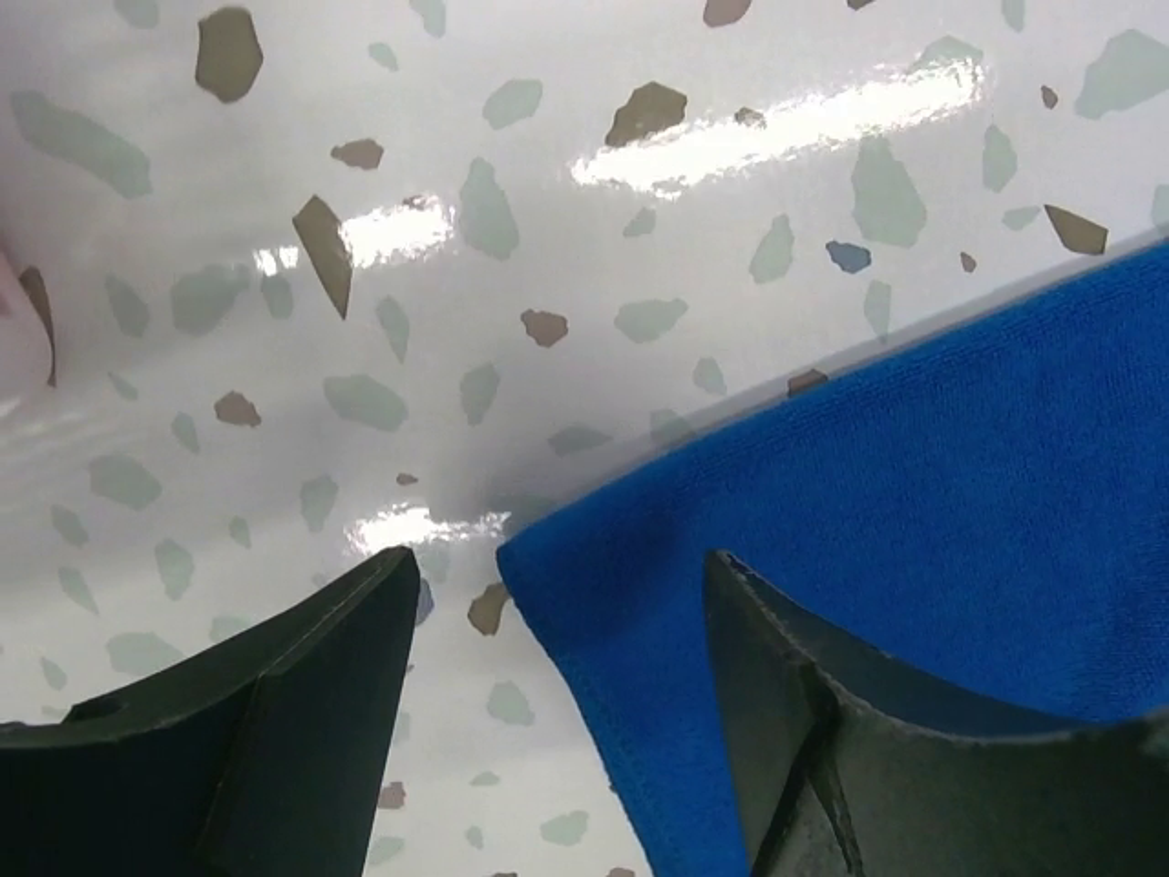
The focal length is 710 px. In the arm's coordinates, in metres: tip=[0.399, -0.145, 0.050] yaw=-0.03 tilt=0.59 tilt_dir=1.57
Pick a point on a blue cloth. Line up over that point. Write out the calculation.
Blue cloth: at (959, 501)
Where the gripper would land: (563, 515)
Gap right in the image ~ 0.100 m
Gap up in the image ~ 0.003 m
Image right, in the arm's axes = (cos(yaw), sin(yaw)) = (cos(-0.03), sin(-0.03)) = (1.000, -0.030)
Image up, in the arm's axes = (-sin(yaw), cos(yaw)) = (0.030, 1.000)
Move = gap right * image right + gap up * image up = 0.100 * (1.000, -0.030) + 0.003 * (0.030, 1.000) = (0.100, 0.000) m
Goal = tip + move = (0.399, -0.145) + (0.100, 0.000) = (0.499, -0.145) m
Distance to move = sqrt(0.100**2 + 0.000**2) = 0.100 m
Lined up before moving (within 0.02 m)? 0.100 >= 0.02, so no
